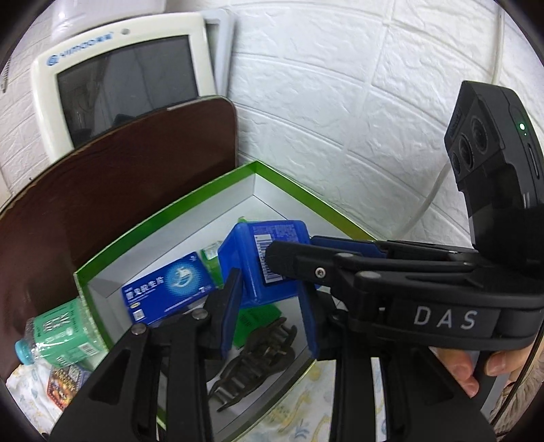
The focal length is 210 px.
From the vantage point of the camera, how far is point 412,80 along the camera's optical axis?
11.4 centimetres

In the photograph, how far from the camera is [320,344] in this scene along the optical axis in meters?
0.063

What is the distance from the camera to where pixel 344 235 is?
0.244 m

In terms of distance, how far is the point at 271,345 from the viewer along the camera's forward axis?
148 mm

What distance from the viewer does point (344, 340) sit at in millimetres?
61

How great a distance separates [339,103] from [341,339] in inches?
7.67

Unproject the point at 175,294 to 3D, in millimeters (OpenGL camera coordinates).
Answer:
(-101, -74, -189)

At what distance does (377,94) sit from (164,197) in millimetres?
237

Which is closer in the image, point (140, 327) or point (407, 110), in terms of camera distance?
point (140, 327)

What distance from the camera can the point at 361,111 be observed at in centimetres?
16.2

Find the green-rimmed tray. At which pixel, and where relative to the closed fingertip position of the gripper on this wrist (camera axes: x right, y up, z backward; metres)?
(163, 218), offset (-0.118, 0.040, -0.072)

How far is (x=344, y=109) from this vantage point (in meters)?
0.172

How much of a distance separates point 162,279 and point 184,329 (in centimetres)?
16.1

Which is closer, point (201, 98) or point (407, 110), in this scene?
point (407, 110)

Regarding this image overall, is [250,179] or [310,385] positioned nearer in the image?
[310,385]

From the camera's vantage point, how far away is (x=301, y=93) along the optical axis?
0.188m

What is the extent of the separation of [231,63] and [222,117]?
0.087 m

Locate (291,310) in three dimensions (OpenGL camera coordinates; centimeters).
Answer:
(2.0, -9.7, -21.6)
